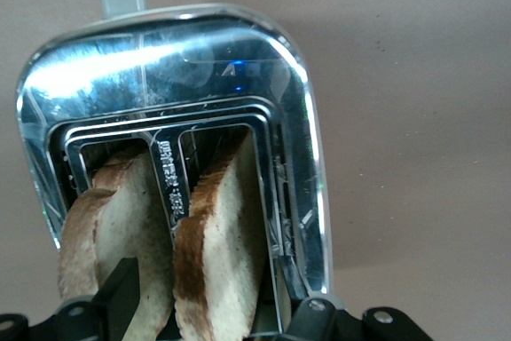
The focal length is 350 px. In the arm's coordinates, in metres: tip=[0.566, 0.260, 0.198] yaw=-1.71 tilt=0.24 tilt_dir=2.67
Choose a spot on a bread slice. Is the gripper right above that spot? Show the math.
Bread slice: pixel (115, 222)
Going straight down, the gripper lands at: (208, 272)
Error right in the picture ≈ -0.044 m
Error up in the picture ≈ 0.024 m
Picture right, in the arm's axes = (cos(yaw), sin(yaw)) = (cos(-1.71), sin(-1.71)) = (-0.139, -0.990)
Picture up, in the arm's axes = (-sin(yaw), cos(yaw)) = (0.990, -0.139)
Move = error right × picture right + error up × picture up = -0.044 × (-0.139, -0.990) + 0.024 × (0.990, -0.139) = (0.030, 0.040) m
New position = tip + move = (0.566, 0.260) + (0.030, 0.040) = (0.596, 0.300) m
Length of the move = √(0.030² + 0.040²) = 0.050 m
Lined up (within 0.02 m)? 0.050 ≥ 0.02, so no
